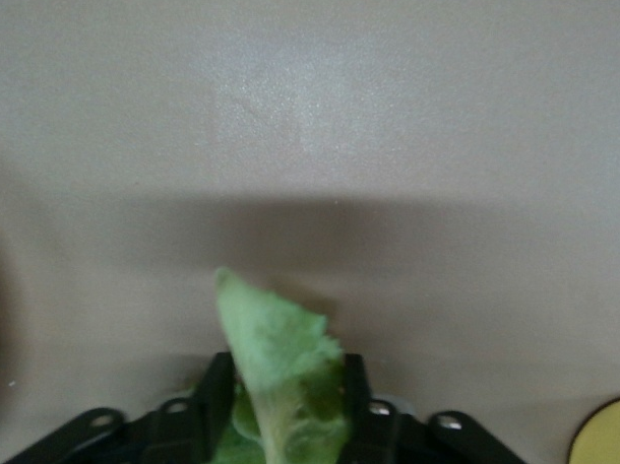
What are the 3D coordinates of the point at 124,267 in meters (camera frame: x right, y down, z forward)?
(-0.075, 0.014, 0.160)

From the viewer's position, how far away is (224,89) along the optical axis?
0.148 meters

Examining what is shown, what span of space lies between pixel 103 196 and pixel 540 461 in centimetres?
21.6

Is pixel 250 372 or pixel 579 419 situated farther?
pixel 579 419

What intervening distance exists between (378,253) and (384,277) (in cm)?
1.0

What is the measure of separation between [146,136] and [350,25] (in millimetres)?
87

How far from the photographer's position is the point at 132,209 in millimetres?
156

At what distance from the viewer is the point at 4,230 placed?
0.521 feet

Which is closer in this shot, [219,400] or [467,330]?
[219,400]

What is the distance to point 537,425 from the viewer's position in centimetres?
16.6

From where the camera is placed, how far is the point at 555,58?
143 mm

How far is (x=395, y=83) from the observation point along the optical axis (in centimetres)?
14.6

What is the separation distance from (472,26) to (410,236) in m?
0.080

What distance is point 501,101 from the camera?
0.479 feet

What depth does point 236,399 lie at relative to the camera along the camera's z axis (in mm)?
152

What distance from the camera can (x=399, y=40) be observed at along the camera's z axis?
0.144m

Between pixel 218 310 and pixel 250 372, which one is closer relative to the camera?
pixel 250 372

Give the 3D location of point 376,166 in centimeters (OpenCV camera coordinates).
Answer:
(2.6, -2.5, 15.1)

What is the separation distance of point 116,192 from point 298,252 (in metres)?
0.075

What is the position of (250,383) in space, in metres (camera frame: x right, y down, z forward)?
(-0.021, 0.053, 0.137)

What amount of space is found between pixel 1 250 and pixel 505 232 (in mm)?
202
